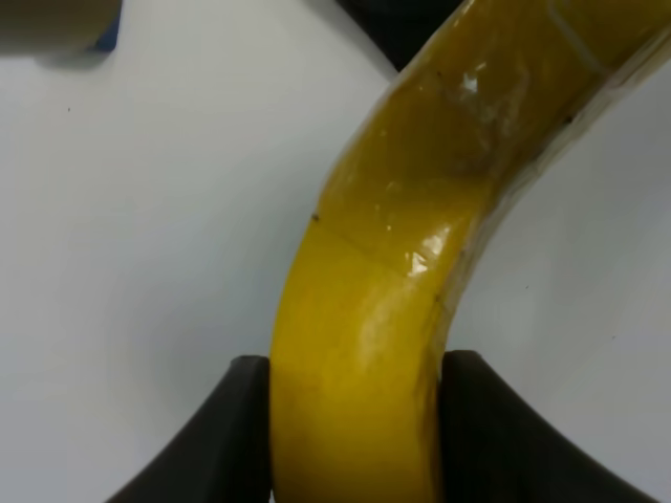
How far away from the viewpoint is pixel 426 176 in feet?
0.319

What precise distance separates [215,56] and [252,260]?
0.378 feet

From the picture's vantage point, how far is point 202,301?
361 mm

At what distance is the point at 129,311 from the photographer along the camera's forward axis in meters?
0.379

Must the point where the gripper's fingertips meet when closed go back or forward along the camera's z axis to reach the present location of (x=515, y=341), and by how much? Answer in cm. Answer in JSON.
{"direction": "forward", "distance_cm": 18.1}

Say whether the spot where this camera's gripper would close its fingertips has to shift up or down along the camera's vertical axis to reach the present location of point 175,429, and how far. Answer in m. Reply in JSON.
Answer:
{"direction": "down", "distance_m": 0.073}

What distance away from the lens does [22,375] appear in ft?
1.341

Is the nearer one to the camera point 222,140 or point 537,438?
point 537,438

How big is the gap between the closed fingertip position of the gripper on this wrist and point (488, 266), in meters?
0.198

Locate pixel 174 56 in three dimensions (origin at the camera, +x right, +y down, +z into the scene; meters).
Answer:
(-0.093, -0.112, 0.365)

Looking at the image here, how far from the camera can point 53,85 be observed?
0.396m

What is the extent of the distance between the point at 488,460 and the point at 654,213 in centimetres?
22.7

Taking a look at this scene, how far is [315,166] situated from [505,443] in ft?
0.860

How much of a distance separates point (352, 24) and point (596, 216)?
0.499 feet

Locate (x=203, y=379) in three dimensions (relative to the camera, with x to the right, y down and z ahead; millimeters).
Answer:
(-76, 72, 362)

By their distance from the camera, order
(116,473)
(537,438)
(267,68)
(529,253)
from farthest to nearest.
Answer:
1. (116,473)
2. (267,68)
3. (529,253)
4. (537,438)

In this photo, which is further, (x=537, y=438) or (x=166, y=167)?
(x=166, y=167)

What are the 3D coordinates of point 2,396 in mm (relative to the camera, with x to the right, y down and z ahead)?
(-216, 93, 415)

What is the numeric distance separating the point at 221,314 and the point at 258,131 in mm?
103

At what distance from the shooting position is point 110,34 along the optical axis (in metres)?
0.372

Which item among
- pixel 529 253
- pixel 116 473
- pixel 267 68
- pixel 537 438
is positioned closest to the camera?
pixel 537 438

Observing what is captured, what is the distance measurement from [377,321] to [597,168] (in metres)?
0.226

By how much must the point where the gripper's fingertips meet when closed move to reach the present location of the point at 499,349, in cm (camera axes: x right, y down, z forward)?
(7.2, 1.8, 18.4)

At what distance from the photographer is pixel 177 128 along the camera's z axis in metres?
0.365

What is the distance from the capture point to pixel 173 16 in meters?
0.365

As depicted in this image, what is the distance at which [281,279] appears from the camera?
344 millimetres

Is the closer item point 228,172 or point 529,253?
point 529,253
